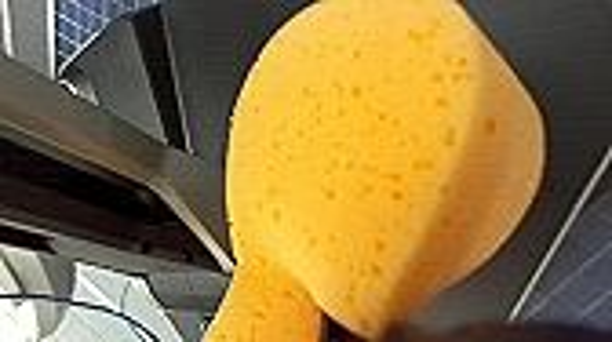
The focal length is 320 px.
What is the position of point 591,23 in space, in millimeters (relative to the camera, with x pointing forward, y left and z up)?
(187, -174, 89)

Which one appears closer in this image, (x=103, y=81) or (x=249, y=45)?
(x=249, y=45)

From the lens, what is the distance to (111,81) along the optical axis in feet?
1.41

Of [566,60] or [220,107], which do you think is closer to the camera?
[566,60]

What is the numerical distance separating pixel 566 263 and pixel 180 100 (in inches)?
24.70

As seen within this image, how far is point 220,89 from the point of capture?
0.36 meters

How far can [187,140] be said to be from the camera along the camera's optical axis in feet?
1.33

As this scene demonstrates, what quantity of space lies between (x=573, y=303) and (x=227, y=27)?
0.67 meters

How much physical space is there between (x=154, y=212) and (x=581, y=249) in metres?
0.60

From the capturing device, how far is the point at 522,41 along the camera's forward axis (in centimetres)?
20.3

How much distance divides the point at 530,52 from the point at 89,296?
1.33m

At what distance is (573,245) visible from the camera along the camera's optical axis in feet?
1.59

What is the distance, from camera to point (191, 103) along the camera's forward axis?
390 millimetres

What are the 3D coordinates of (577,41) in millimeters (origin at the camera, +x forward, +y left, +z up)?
(191, -170, 80)

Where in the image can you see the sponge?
[384, 165]

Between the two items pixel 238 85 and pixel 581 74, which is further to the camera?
pixel 238 85

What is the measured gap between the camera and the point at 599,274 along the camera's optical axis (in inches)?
19.04

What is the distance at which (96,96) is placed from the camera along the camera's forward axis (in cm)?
45.0
